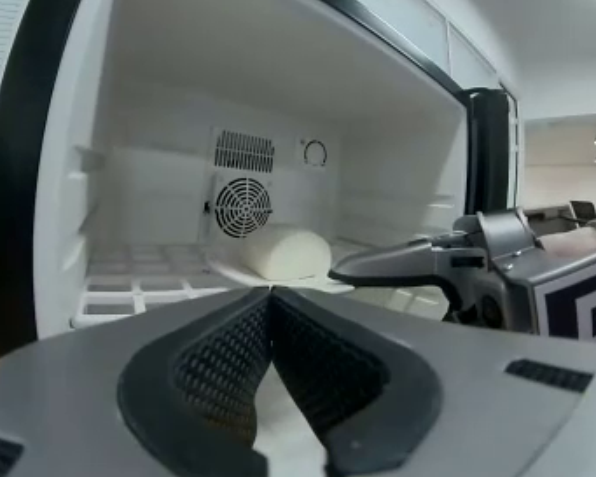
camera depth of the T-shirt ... not in view
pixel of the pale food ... (291, 252)
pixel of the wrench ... not found
